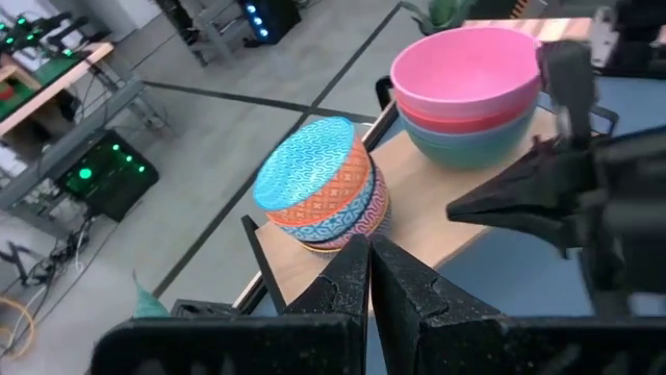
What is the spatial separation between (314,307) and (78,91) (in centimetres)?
303.5

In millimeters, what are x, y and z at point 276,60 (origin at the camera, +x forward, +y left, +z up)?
(2923, 520, 1121)

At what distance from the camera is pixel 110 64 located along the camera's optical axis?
2.04 meters

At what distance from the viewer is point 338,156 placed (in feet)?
1.01

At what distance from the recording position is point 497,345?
0.04m

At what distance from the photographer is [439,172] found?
42.0cm

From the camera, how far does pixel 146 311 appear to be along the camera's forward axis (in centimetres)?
40.3

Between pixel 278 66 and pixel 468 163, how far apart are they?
275.1 centimetres

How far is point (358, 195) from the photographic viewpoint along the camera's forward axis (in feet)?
1.03

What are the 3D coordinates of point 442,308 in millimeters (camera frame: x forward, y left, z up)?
(60, -19, -21)

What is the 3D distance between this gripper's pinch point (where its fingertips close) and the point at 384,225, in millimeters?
251

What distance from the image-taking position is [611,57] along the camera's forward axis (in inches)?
22.91

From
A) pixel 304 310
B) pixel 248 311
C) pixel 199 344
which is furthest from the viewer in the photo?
pixel 248 311

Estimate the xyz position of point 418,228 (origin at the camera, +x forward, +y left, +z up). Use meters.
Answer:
(0.382, -0.094, -0.044)

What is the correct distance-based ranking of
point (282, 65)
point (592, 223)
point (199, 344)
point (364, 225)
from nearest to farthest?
point (199, 344), point (592, 223), point (364, 225), point (282, 65)

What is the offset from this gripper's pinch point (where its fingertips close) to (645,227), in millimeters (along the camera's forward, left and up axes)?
(36, -125, 3)

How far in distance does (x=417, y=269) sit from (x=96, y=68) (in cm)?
254.1

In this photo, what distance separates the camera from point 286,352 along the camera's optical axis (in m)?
0.04

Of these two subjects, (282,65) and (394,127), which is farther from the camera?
(282,65)

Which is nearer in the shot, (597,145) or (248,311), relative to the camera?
(597,145)

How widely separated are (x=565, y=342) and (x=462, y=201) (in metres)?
0.21

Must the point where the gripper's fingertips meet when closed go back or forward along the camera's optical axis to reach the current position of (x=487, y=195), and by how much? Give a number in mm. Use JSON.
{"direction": "forward", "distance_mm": 117}

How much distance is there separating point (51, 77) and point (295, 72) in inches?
60.22

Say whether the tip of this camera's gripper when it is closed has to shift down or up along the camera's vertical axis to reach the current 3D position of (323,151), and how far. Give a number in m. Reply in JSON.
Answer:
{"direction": "up", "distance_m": 0.058}

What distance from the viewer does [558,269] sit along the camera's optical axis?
1.496 feet

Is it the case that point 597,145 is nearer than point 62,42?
Yes

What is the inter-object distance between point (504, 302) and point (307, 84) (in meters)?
2.27
